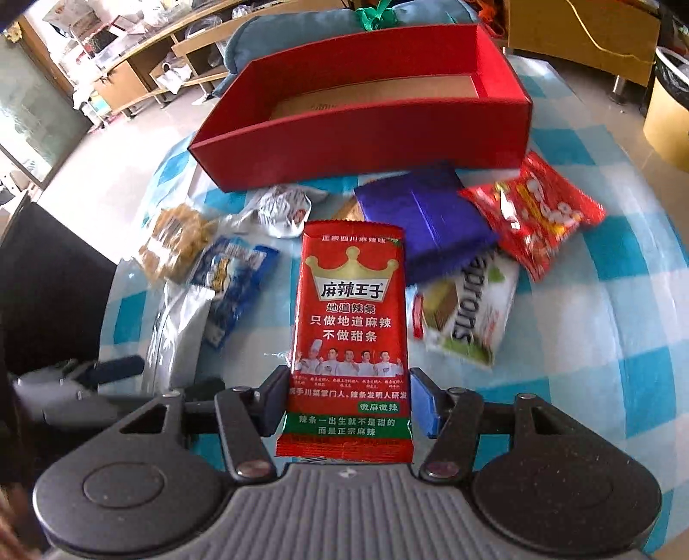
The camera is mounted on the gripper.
Looking at point <417, 151> and point <183, 169>, the one further back is point <183, 169>.
The depth of point <306, 205> is 24.3 centimetres.
The distance between the camera and point <273, 282> comes out to 23.9 centimetres.
The depth of point <302, 123> is 20.6 centimetres.
The depth of point <97, 326> is 35.5 centimetres.
In this image, the depth of point <597, 263> is roughly 17.6 centimetres.
The segment joining point <273, 282> and point <183, 169> has a length of 24.5 centimetres.
A straight line from point <306, 205> to point <597, 263> would be 22.5 centimetres long.
